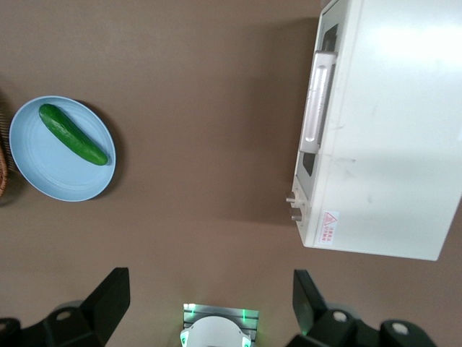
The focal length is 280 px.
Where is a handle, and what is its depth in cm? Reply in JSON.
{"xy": [325, 59], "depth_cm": 35.3}
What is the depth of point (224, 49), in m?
0.529
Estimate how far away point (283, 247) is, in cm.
65.9
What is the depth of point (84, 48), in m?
0.539
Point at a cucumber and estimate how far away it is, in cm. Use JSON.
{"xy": [55, 119], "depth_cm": 55.3}
